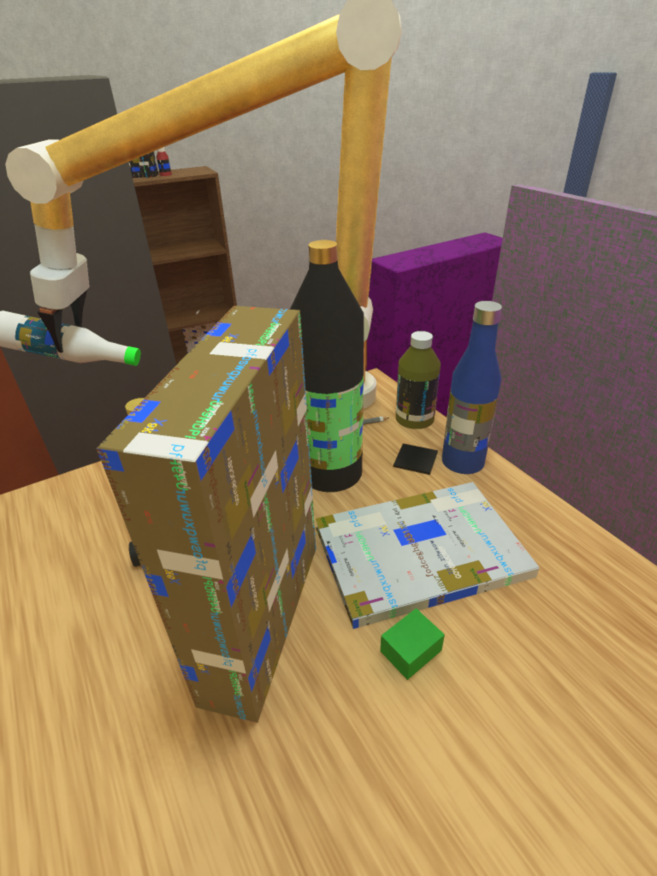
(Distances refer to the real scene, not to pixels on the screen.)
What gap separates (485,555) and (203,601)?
1.120 feet

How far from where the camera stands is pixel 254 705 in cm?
43.7

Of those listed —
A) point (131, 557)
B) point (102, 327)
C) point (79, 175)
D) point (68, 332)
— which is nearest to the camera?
point (131, 557)

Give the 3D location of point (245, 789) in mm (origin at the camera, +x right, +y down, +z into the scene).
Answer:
(-66, 282, 414)

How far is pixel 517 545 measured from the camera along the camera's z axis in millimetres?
585

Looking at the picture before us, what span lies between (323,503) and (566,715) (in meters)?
0.346

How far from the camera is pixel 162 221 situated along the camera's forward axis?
92.81 inches

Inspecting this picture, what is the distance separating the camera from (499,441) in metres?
1.164

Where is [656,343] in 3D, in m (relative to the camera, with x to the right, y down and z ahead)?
(0.501, -0.144, 0.786)

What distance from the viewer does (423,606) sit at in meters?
0.538

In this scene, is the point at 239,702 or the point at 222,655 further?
the point at 239,702

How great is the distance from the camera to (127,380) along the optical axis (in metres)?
1.757

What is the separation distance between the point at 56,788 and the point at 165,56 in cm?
327.7

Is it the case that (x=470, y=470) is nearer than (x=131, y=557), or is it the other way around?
(x=131, y=557)

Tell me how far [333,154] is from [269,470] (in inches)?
107.36

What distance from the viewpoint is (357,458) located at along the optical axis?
2.222ft

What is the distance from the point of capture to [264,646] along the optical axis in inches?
17.58
